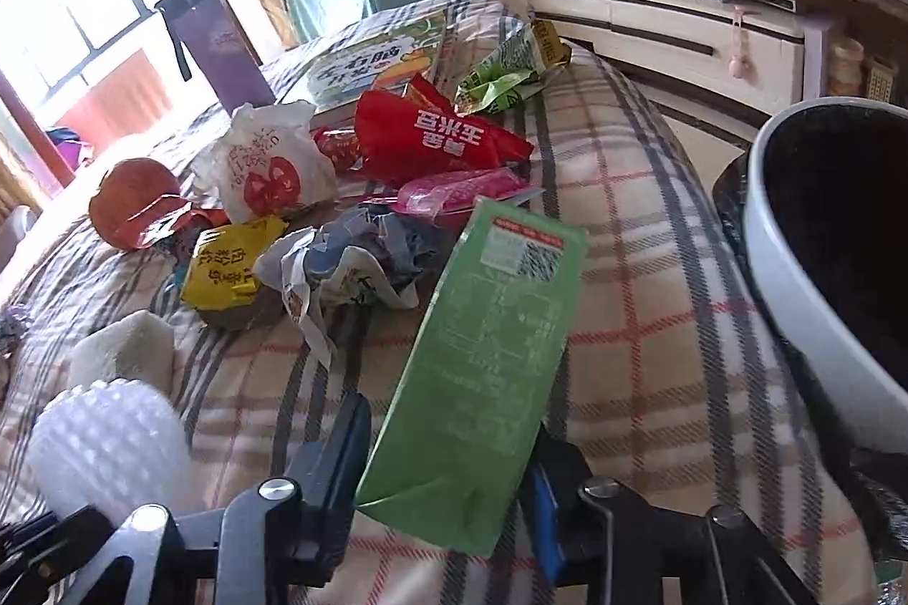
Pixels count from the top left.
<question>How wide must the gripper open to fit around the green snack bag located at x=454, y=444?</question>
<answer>3 centimeters</answer>
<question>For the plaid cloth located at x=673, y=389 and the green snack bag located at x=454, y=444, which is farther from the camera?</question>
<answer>The plaid cloth</answer>
